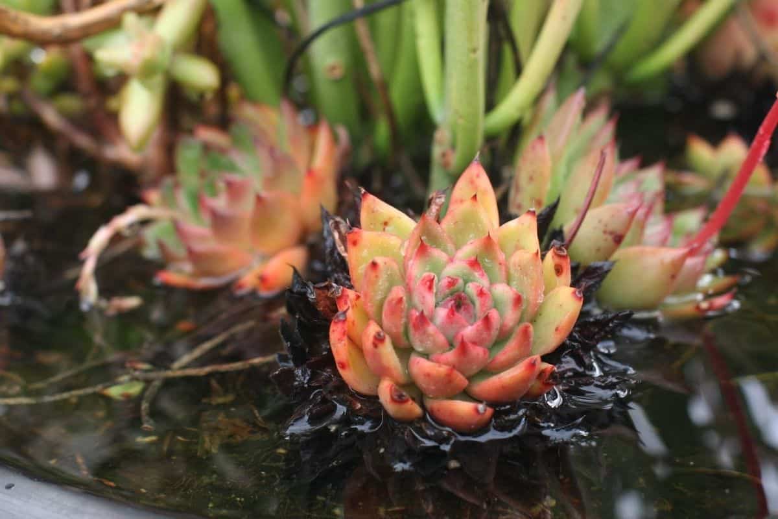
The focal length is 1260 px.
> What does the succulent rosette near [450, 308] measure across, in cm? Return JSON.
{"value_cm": 7.1}
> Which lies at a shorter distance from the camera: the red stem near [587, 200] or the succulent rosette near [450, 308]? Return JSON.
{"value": "succulent rosette"}
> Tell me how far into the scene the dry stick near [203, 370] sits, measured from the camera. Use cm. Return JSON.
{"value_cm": 41.5}
